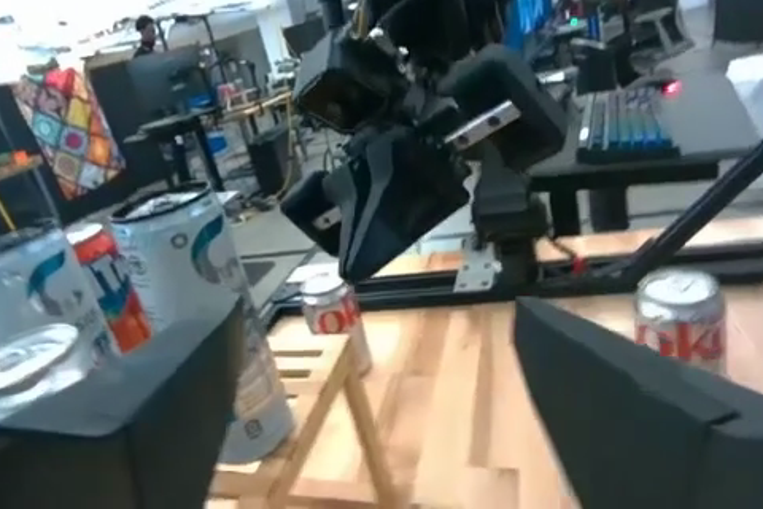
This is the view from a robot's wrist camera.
If a robot misplaced the Diet Coke can at column 681, row 301 onto the orange can at column 91, row 239's location, which direction in the image fixes it, left or right?
Answer: right
If the arm swaps the places of the Diet Coke can at column 681, row 301 and the orange can at column 91, row 239, which way does the Diet Coke can at column 681, row 301 travel in the image, left or right?
Answer: left
